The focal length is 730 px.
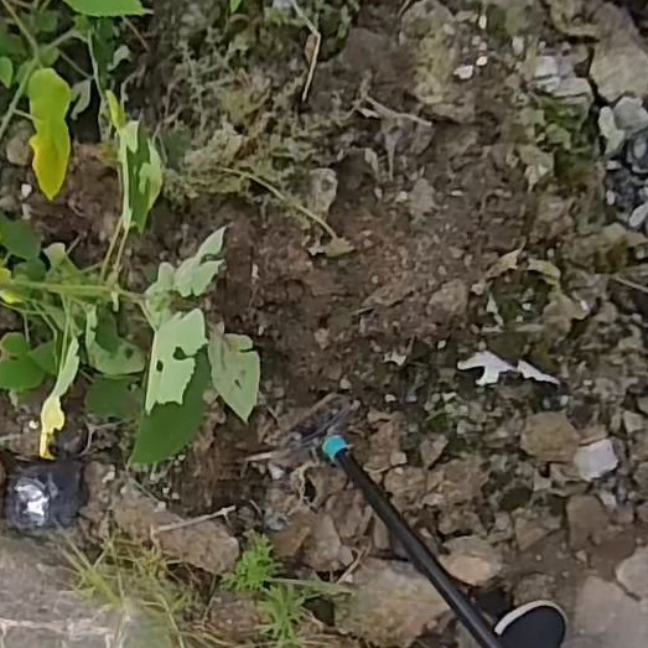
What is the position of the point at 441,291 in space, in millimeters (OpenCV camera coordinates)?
(123, -25, 862)

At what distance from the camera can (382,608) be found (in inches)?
37.85

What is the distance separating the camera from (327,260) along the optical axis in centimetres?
89.7

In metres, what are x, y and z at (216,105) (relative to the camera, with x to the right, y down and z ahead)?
(-0.121, -0.219, 0.826)

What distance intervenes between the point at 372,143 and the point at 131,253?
0.309m

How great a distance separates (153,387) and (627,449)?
0.706 m

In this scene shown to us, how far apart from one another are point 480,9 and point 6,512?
2.809ft

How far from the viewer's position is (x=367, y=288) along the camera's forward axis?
0.874m

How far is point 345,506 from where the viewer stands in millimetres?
973

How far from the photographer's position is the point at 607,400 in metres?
1.031

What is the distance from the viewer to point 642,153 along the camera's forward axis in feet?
3.372

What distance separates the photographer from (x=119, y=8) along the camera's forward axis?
795 millimetres

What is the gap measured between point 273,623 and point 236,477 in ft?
0.663

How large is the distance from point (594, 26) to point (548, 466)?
54.7cm

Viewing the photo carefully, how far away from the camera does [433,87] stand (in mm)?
940

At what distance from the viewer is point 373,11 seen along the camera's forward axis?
0.978m

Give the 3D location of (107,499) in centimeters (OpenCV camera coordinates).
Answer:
(-30.1, 24.3, 95.2)

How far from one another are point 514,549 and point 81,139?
793 millimetres
